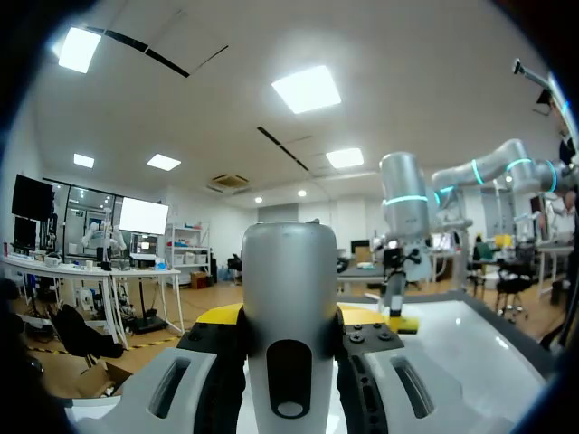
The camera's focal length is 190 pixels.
How much distance separates the camera from the eraser at pixel (403, 324)? 32 cm
closer one? the surface at (133, 212) / the surface at (318, 124) The surface at (133, 212)
How far from the camera would you say the surface at (269, 140) is? 277 cm
Can you tell me which is farther away, the surface at (168, 277) or the surface at (185, 158)? The surface at (168, 277)
